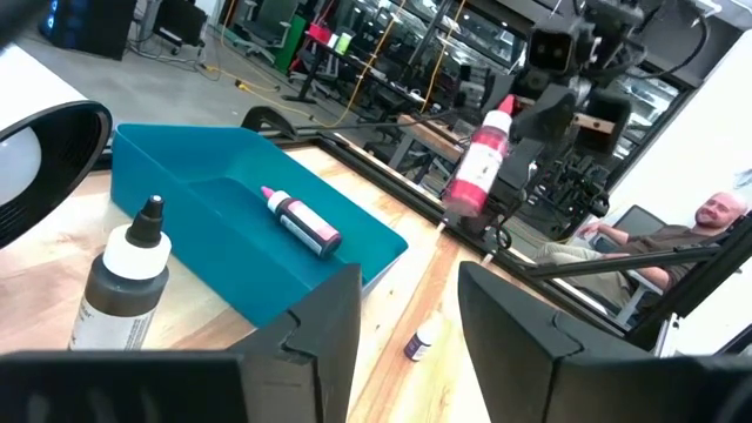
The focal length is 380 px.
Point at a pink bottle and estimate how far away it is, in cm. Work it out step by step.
Pixel: (301, 221)
Edge pixels: (288, 230), (308, 207)
Span in the image = √((308 - 288)² + (230 - 207)²) = 30 px
Physical span ≈ 3.5 cm
Distance from the camera = focal length × physical span / span in the image = 380 × 3.5 / 30 = 44.3 cm
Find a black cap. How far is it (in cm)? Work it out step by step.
Pixel: (145, 230)
Edge pixels: (141, 247), (147, 202)
Span in the image = √((147 - 141)² + (247 - 202)²) = 45 px
Physical span ≈ 2.2 cm
Distance from the camera = focal length × physical span / span in the image = 380 × 2.2 / 45 = 18.6 cm
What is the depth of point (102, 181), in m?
0.357
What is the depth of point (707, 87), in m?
3.486
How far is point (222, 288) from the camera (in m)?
0.308
